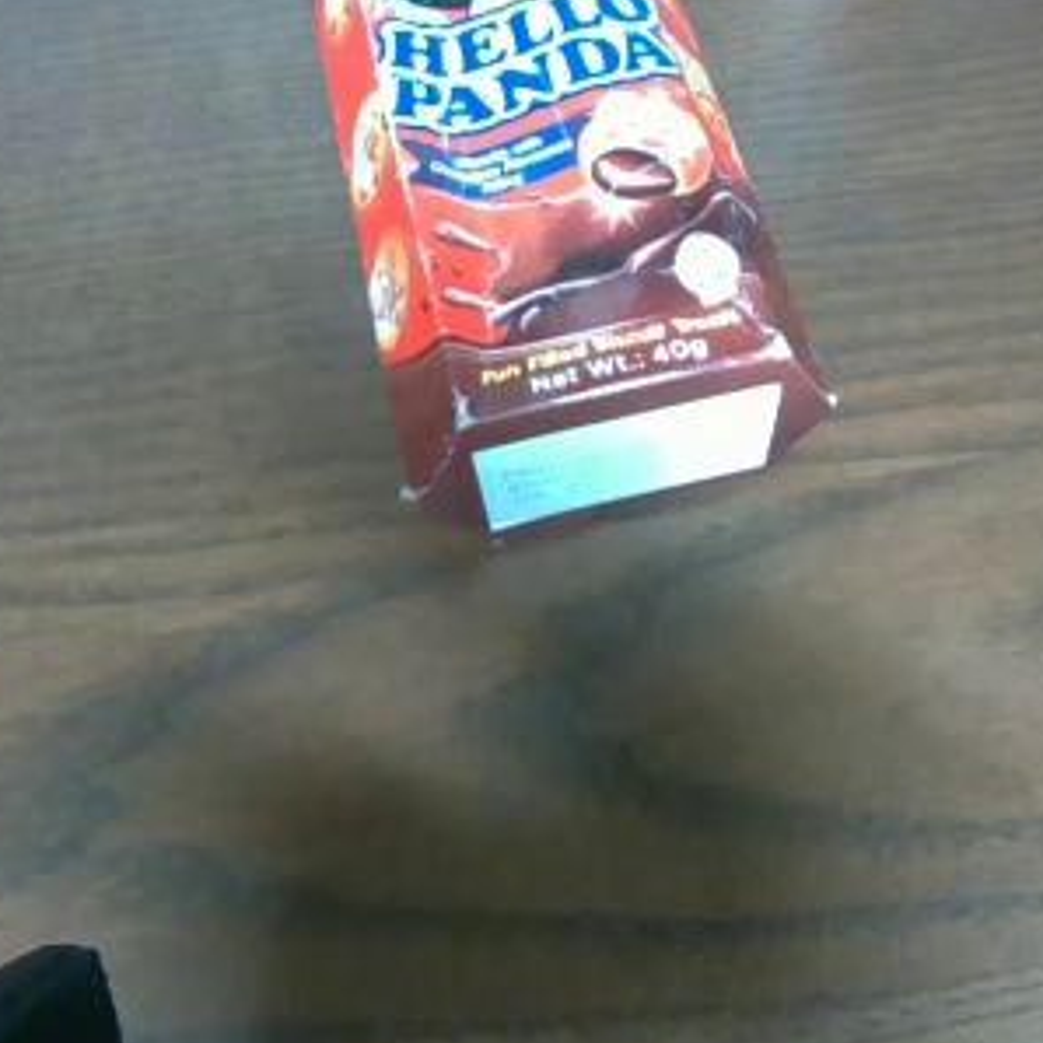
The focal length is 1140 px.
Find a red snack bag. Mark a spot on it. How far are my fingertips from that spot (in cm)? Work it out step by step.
Where the fingertips would meet: at (614, 1009), depth ≈ 9.5 cm
Red snack bag: at (586, 313), depth ≈ 19.2 cm
Ahead = object depth - fingertip depth = 19.2 - 9.5 = 9.7 cm
Right of the fingertips ≈ -0.6 cm
Down from the fingertips ≈ -8.3 cm
Distance = sqrt(ahead^2 + right^2 + down^2) = sqrt(9.7^2 + (-0.6)^2 + (-8.3)^2) = 12.8 cm
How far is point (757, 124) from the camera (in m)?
0.262
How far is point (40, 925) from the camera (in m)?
0.194
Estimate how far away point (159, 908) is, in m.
0.195
